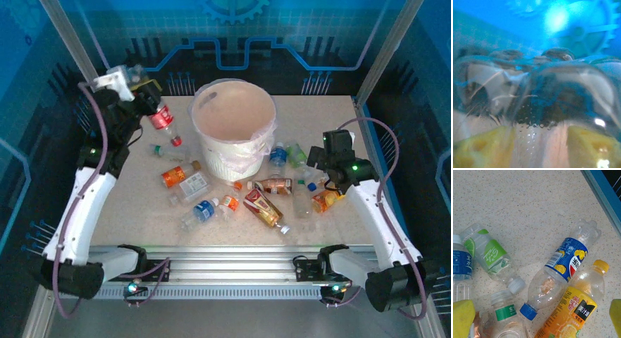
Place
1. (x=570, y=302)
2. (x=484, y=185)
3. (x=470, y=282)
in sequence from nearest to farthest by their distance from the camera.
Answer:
(x=570, y=302) → (x=470, y=282) → (x=484, y=185)

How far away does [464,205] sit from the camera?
35.9 cm

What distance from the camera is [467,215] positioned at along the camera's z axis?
0.35m

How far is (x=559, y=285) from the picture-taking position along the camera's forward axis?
0.812 ft

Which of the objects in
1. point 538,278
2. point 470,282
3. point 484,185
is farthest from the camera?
point 484,185

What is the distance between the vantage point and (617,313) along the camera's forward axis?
8.4cm

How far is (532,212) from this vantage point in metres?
0.35

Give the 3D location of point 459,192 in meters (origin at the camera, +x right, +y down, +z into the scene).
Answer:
(-0.210, -0.165, 0.371)

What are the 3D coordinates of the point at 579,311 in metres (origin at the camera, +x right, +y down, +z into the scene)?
(0.071, 0.095, 0.226)

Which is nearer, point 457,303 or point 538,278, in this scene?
point 457,303

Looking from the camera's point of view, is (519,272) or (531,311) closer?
(531,311)

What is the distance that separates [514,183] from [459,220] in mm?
175

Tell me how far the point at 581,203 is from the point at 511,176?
21.0cm

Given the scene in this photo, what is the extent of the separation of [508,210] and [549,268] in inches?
7.82

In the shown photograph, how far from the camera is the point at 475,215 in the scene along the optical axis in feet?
1.15

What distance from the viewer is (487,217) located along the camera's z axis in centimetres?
34.8

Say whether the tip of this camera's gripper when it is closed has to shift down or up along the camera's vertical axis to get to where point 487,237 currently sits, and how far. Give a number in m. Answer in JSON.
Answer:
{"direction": "up", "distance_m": 0.067}

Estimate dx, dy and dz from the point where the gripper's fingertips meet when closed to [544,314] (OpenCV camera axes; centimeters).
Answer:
(1.2, 8.9, 18.7)

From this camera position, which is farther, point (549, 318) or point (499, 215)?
point (499, 215)

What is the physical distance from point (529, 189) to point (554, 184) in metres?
0.07

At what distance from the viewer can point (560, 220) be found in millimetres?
347

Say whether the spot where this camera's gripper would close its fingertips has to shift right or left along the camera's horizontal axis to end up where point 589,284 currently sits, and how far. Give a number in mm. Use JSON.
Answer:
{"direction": "right", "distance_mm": 91}

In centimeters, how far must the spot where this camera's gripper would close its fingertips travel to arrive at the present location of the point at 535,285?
16.1

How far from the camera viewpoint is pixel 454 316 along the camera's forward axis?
0.07m

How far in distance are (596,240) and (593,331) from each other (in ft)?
0.61

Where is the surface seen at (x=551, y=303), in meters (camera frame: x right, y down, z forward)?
(0.026, 0.091, 0.250)

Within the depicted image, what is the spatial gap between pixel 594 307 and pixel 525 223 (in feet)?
0.78
